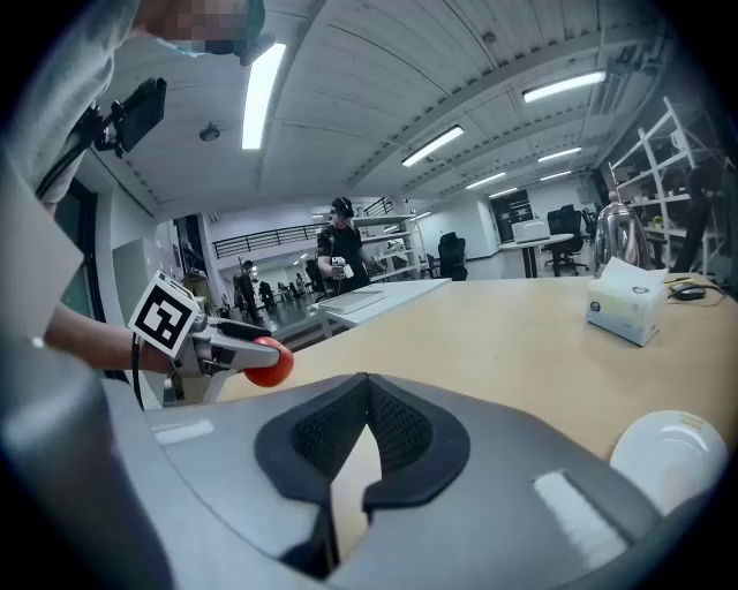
is the spot at pixel <401, 248> closer than 800 centimetres to the camera
Answer in JSON. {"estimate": true}
Estimate the distance that separates the spot at pixel <306, 154> and the spot at pixel <296, 157>. Measure in cm. Answer in JSON. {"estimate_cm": 15}
Okay, how far behind the spot at pixel <306, 154> does the spot at pixel <347, 165> sit in cm? Answer in JSON. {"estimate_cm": 63}
